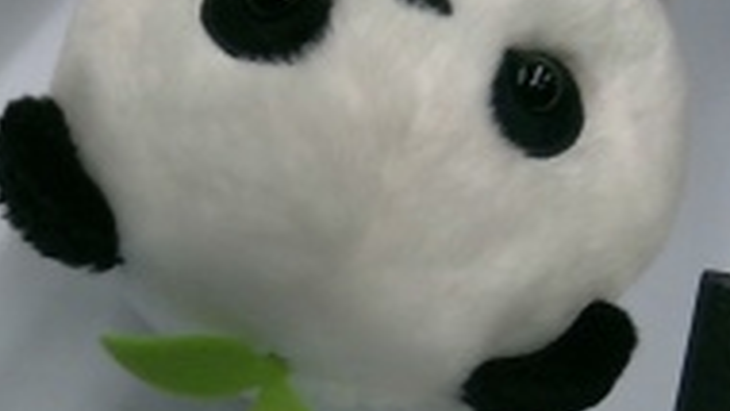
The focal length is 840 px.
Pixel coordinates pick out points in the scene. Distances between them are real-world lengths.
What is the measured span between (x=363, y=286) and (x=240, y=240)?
0.076ft

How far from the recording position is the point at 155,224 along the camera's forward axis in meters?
0.15

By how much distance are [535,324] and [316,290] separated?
0.144 ft

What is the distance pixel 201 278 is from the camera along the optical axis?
0.15 meters

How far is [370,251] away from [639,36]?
7.0cm

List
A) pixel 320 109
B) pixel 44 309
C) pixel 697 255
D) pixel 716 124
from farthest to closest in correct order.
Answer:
pixel 716 124 > pixel 697 255 > pixel 44 309 > pixel 320 109

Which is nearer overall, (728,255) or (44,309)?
(44,309)

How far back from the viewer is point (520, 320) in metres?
0.16

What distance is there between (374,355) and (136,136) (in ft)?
0.19

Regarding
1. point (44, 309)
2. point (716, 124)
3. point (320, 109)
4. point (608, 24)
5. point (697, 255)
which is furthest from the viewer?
point (716, 124)

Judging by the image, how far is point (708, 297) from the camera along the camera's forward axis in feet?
0.32

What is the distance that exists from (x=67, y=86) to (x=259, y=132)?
0.155 ft

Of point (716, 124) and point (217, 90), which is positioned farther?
point (716, 124)

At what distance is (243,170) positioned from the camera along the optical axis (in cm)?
14.3

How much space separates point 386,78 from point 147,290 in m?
0.06

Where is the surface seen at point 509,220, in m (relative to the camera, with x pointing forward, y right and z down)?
(0.153, 0.025, 0.003)

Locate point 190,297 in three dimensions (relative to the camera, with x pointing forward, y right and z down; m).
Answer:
(0.155, -0.033, 0.017)

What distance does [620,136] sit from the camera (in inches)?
6.60

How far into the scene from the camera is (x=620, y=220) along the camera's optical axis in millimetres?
167

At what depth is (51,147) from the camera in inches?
6.19

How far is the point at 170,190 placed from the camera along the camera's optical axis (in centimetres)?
14.7

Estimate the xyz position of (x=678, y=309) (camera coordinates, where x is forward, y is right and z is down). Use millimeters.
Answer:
(250, 88, 30)

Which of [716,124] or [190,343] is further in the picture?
[716,124]
